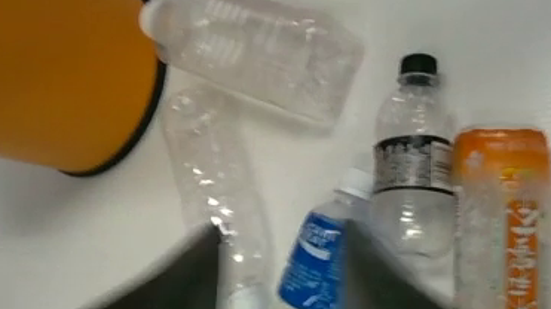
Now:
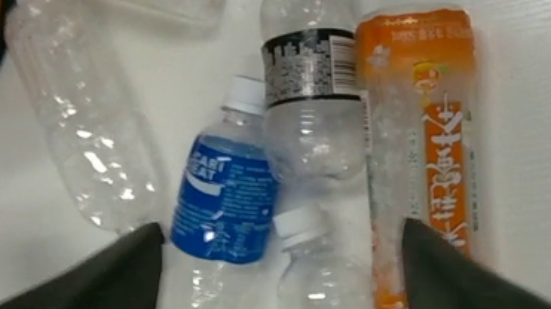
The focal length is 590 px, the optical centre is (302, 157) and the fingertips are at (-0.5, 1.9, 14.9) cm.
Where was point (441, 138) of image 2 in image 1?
[519, 229]
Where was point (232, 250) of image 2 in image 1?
out of view
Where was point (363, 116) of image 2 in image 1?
[455, 207]
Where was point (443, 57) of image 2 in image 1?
[525, 164]
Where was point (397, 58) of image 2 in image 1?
[488, 162]
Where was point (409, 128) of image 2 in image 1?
[494, 218]
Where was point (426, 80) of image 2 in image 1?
[511, 181]
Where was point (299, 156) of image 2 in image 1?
[398, 235]
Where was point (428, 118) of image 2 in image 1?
[510, 211]
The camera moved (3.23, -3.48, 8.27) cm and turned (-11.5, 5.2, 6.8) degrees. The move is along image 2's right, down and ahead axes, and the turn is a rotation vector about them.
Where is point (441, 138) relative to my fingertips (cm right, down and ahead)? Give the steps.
In image 1: (519, 229)
Lens distortion: small
With the camera's turn undone = (519, 229) rotated by (11.5, -5.2, -6.8) degrees = (460, 88)
Shift in y = 88 - 138 = -50 px
Pixels from centre = 88 - 157 = -69 px
Depth = (focal length * move down - pixels from centre * move ahead) / shift = (590 * (-3.48) - (-69) * 8.27) / (-50) = (-2053.2 - (-570.63)) / (-50) = -1482.57 / (-50) = 29.7 cm
Right of the camera = (x - centre x) * depth / focal length = (441 - 302) * 29.7 / 590 = 7.0 cm
Down from the camera = (y - centre y) * depth / focal length = (138 - 157) * 29.7 / 590 = -1.0 cm
Offset = (right, down, depth) - fingertips = (7.0, -1.0, 29.7) - (-0.5, 1.9, 14.9) = (7.5, -2.9, 14.8) cm
Between the fingers? no
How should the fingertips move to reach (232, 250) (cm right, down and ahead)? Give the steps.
In image 1: out of view, so can't triangulate
Estimated depth ~ 36.5 cm
Right of the camera = (x - centre x) * depth / focal length = (232 - 302) * 36.5 / 590 = -4.3 cm
Down from the camera = (y - centre y) * depth / focal length = (250 - 157) * 36.5 / 590 = 5.8 cm
Offset = (right, down, depth) - fingertips = (-4.3, 5.8, 36.5) - (-0.5, 1.9, 14.9) = (-3.8, 3.9, 21.6) cm
Between the fingers? no
